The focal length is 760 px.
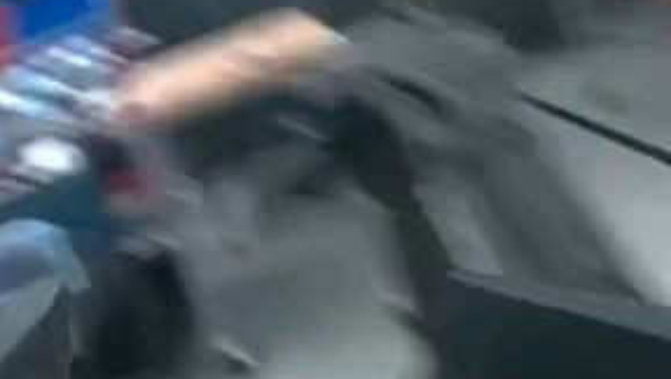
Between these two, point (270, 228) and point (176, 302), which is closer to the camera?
point (176, 302)

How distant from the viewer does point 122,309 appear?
2.417 m

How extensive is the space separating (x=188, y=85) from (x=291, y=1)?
1.349 meters

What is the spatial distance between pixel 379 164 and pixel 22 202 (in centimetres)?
217.4

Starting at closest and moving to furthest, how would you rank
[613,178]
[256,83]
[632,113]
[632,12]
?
[256,83] → [613,178] → [632,113] → [632,12]

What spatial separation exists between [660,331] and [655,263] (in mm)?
2632

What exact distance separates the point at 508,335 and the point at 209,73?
2.480m

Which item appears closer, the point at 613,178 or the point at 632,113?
the point at 613,178

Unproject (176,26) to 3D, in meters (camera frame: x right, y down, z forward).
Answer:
(-0.763, -0.778, 3.535)

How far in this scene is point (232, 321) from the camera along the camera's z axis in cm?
290.0

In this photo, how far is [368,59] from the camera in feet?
1.265

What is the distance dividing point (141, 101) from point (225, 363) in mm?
956

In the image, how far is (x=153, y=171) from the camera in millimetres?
2697

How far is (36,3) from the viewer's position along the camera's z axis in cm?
309.8

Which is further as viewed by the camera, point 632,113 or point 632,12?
point 632,12

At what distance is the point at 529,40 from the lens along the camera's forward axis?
406.5cm

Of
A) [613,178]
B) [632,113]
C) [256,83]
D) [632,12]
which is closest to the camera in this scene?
[256,83]

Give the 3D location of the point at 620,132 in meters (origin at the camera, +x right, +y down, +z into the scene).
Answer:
(1.168, -0.245, 3.465)

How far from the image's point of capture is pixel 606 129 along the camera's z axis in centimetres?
353.5

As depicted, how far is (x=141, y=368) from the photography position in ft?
8.229

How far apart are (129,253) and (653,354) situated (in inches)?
98.56

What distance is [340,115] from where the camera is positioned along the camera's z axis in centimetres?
37.6

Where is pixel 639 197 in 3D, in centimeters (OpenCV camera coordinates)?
(104.4, 2.6, 292.2)
